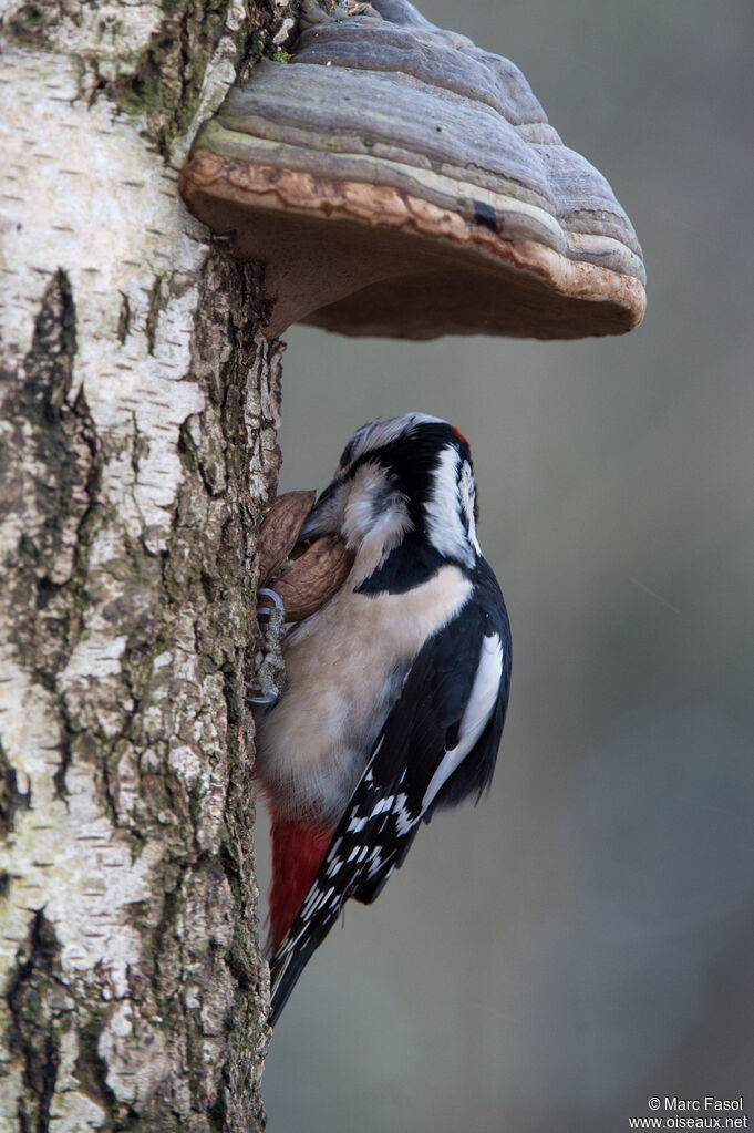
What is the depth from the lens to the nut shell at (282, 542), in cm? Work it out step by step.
Edge pixels: (302, 490), (259, 586)
Physical span parallel to the image plane ≈ 3.3 cm
Span in the image = √((302 - 259)² + (586 - 490)²) = 105 px
Focal length ≈ 20900 px
Depth = focal length × physical span / span in the image = 20900 × 3.3 / 105 = 656.9 cm
